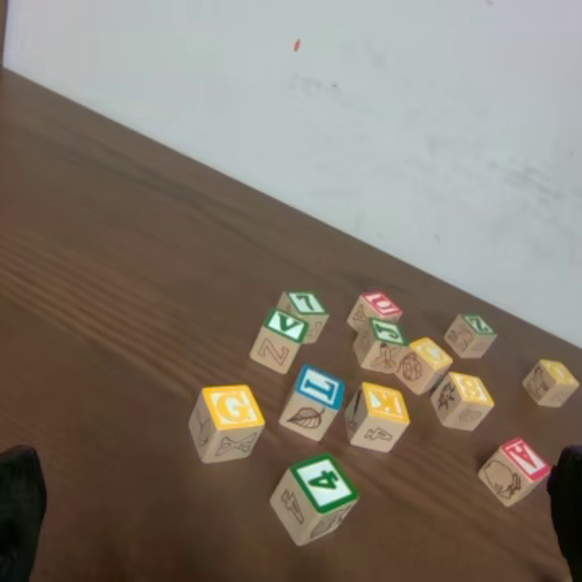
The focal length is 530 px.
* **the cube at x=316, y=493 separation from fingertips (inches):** 7.3
